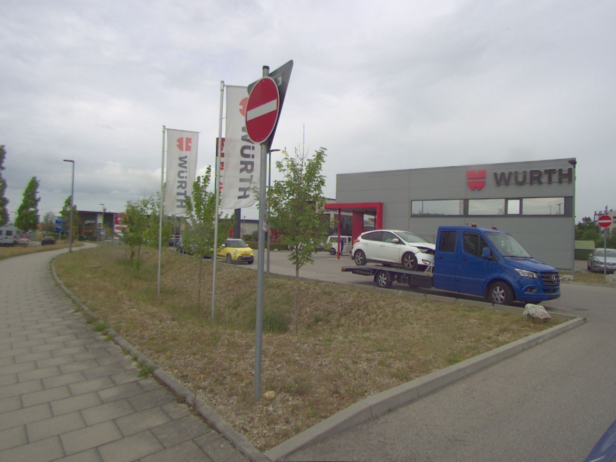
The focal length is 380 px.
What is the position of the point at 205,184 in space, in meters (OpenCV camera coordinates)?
(-4.15, -1.85, 15.79)

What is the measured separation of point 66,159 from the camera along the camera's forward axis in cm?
3092

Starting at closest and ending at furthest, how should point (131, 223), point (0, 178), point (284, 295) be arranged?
1. point (284, 295)
2. point (0, 178)
3. point (131, 223)

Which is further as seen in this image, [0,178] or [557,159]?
[0,178]

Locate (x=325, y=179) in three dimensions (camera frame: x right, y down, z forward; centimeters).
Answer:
(47, -129, 995)

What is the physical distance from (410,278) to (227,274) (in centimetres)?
1096

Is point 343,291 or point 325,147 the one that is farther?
point 343,291

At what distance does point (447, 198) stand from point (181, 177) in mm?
17663

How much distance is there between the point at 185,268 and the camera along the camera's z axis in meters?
26.4

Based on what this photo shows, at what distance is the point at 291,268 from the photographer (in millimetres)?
21854

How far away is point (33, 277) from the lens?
42.0ft

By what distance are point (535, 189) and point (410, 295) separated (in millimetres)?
16255

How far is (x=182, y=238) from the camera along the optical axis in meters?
15.0

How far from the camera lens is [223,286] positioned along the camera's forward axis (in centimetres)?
1899

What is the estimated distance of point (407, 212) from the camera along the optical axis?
2777cm

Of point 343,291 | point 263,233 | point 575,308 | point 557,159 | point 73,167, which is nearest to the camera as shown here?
point 263,233

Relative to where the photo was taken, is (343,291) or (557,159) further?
(557,159)

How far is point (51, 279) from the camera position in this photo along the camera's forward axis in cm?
1196

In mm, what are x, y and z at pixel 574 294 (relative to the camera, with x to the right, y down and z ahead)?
(9162, 2109, 12742)

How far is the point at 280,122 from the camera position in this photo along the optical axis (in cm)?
329

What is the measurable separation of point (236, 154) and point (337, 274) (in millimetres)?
8804

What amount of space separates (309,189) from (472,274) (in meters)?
5.48

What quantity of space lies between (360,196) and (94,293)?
913 inches
